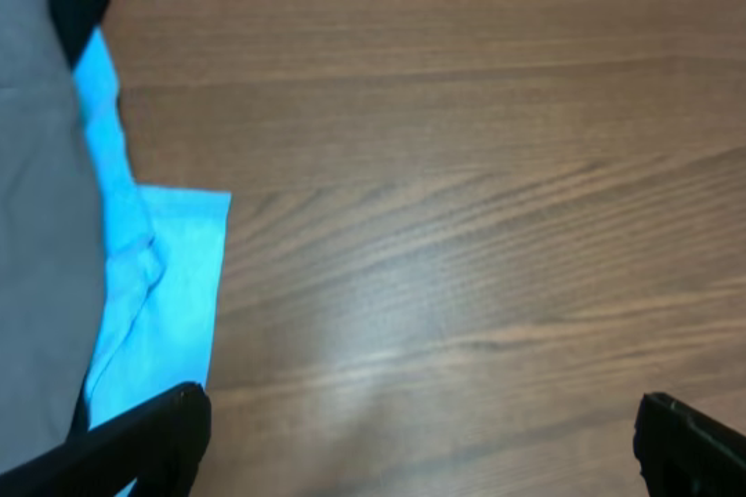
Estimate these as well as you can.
Determine the axial distance between the fingertips and the grey cloth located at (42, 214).
Answer: 15.8 centimeters.
Is the grey cloth left or right of the gripper, and by how much?
Answer: 21.2 centimeters left.
Compute the distance along the gripper's forward axis from the finger tips to the light-blue garment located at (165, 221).
Answer: 19.5 centimeters.
Say whether the arm needs to shift left or right to align with the light-blue garment.
Answer: Left.
